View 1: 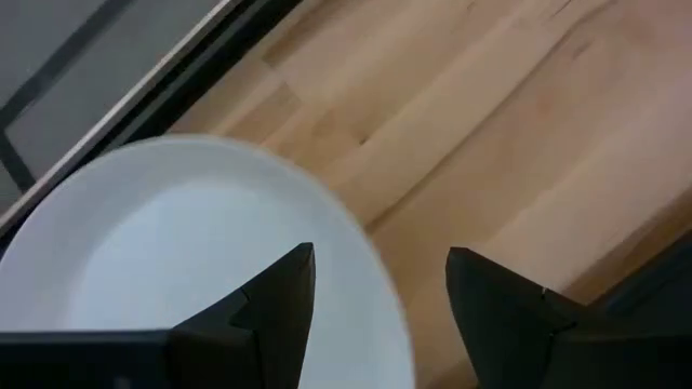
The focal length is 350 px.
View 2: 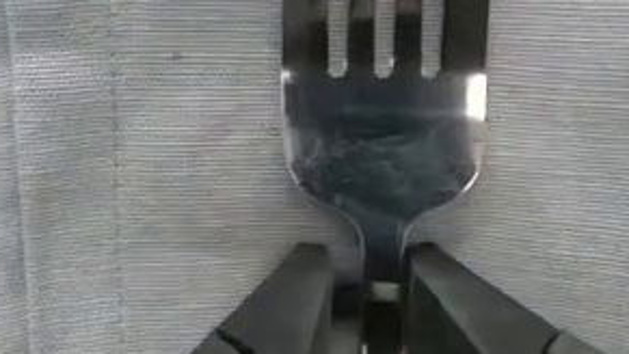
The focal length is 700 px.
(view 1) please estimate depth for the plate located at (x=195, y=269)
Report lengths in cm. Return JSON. {"estimate_cm": 23.4}
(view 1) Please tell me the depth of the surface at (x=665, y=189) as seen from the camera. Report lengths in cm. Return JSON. {"estimate_cm": 19.7}
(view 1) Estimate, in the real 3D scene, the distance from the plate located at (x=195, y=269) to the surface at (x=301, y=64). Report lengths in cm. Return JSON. {"estimate_cm": 15.8}
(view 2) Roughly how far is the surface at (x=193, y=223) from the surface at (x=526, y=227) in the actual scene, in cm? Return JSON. {"estimate_cm": 5.2}
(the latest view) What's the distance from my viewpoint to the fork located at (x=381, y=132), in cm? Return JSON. {"estimate_cm": 9.9}
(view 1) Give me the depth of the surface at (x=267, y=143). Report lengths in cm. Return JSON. {"estimate_cm": 23.8}
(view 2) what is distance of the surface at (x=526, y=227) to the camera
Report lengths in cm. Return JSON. {"estimate_cm": 10.8}
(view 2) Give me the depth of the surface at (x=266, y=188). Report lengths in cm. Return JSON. {"estimate_cm": 10.9}
